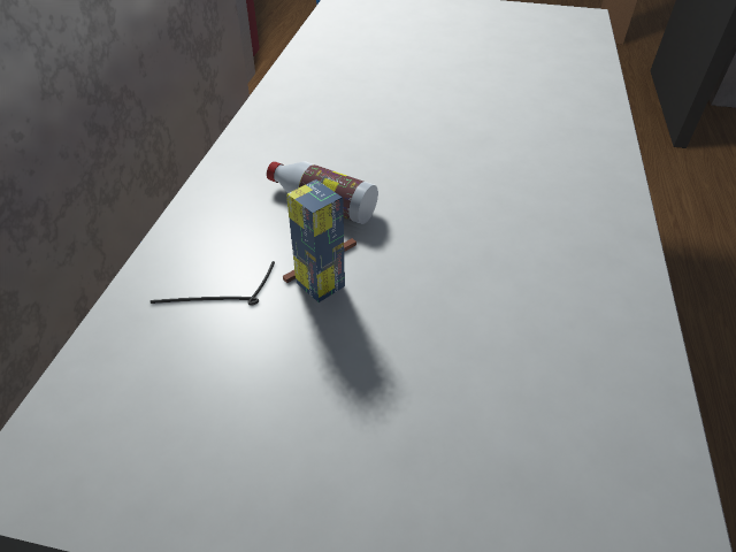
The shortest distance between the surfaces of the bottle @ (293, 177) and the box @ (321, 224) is 0.089 m.
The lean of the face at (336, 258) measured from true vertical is 0 degrees.
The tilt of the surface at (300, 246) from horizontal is 90 degrees.
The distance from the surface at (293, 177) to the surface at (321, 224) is 0.215 m.
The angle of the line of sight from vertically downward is 45 degrees.
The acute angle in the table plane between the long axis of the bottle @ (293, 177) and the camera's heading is 61 degrees.
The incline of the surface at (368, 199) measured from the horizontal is 89 degrees.
